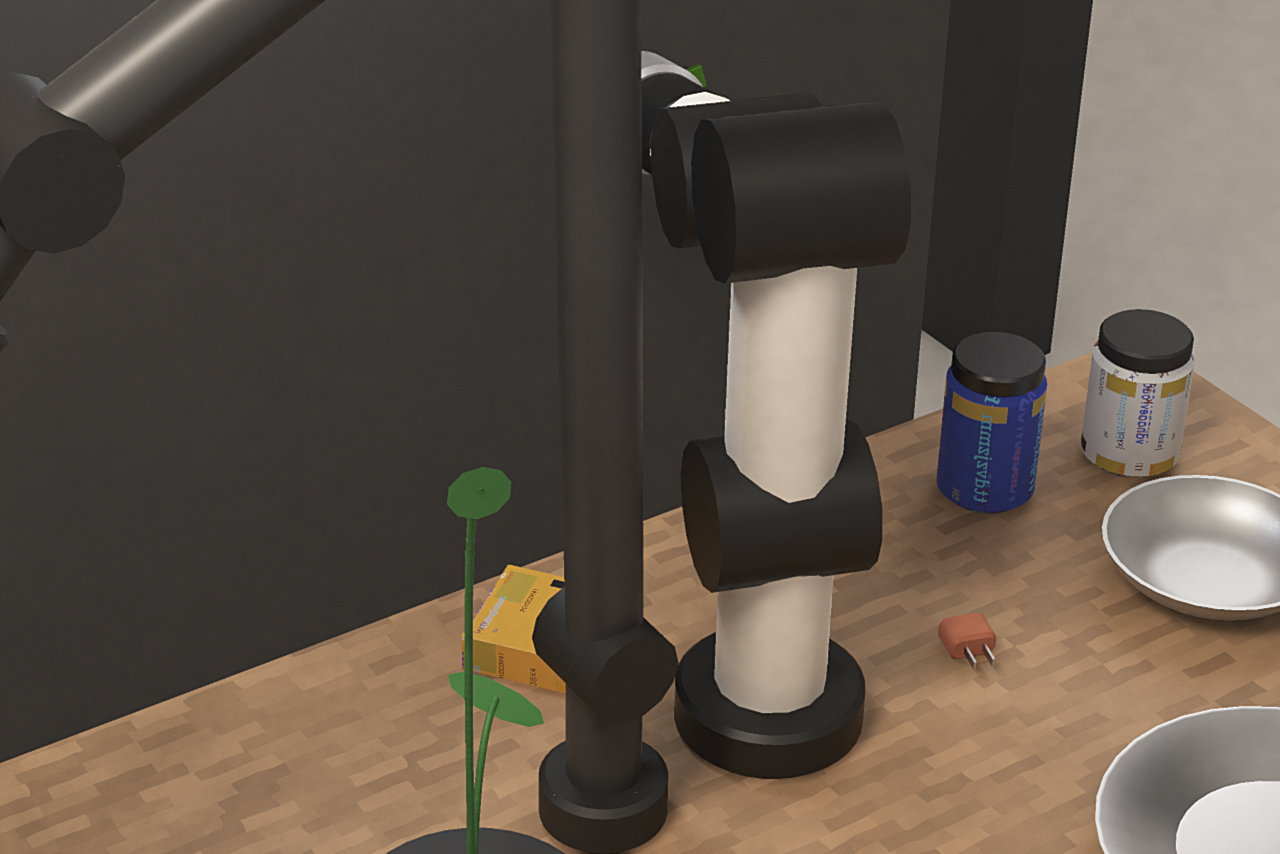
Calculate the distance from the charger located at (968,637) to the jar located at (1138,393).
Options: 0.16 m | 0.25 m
0.25 m
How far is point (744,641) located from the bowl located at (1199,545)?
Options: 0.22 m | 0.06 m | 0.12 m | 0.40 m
0.40 m
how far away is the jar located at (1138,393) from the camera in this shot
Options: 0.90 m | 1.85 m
1.85 m
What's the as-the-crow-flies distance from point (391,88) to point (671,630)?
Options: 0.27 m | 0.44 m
0.44 m
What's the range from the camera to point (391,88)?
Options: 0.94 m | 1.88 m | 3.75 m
1.88 m
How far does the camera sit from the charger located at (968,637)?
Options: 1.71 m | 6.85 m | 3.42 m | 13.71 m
1.71 m
